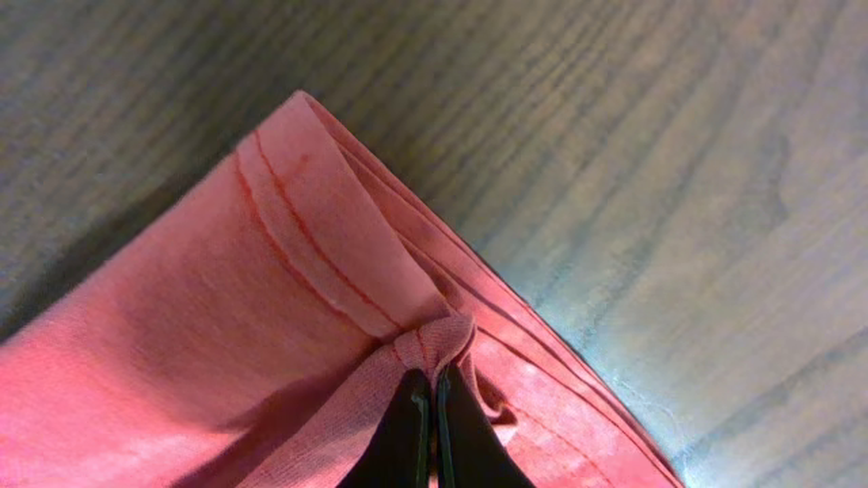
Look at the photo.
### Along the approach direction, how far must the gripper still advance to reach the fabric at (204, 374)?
The fabric: 1.1 cm.

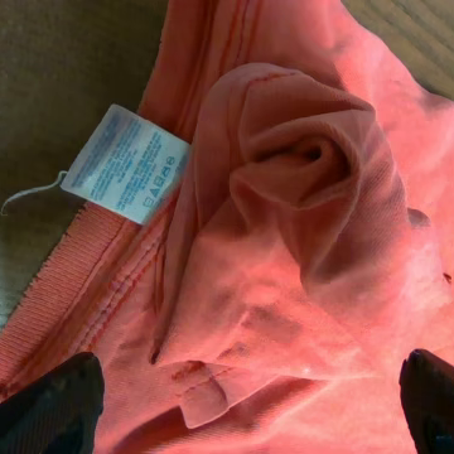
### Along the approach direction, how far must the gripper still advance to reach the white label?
The white label: 5.8 cm.

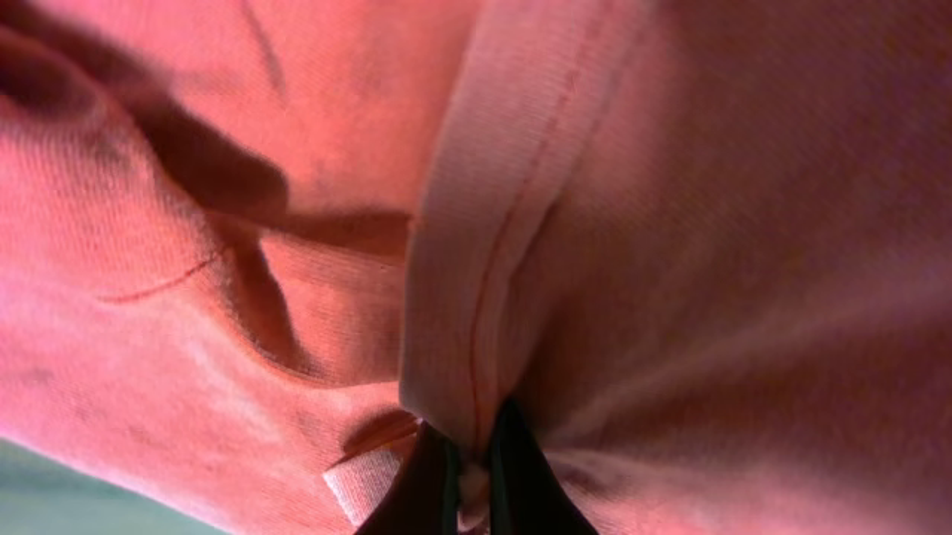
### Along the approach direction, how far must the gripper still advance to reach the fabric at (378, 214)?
The fabric at (378, 214): 1.0 cm.

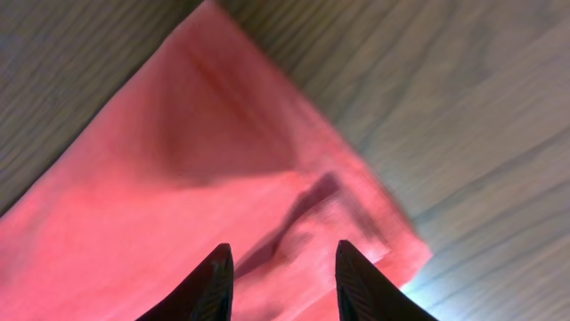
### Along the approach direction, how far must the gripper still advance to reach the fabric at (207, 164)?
The fabric: 4.7 cm.

